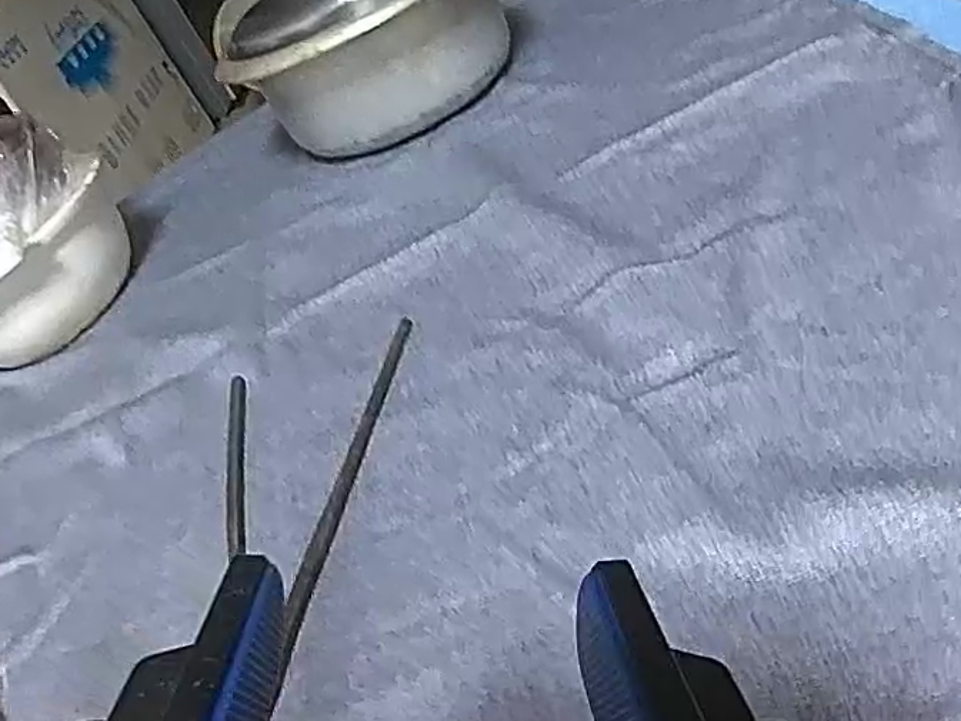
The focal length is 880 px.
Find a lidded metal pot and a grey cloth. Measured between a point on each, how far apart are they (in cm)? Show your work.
Lidded metal pot: at (364, 57), depth ~ 51.9 cm
Grey cloth: at (836, 414), depth ~ 25.9 cm
Difference across the image ~ 26.1 cm
Depth difference = 51.9 - 25.9 = 26.0 cm
Total distance = sqrt(difference across the image**2 + depth difference**2) = sqrt(26.1**2 + 26.0**2) = 36.8 cm
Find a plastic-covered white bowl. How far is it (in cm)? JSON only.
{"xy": [36, 264], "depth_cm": 53.8}
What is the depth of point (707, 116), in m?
0.426
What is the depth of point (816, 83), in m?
0.404
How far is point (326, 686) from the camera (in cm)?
27.3
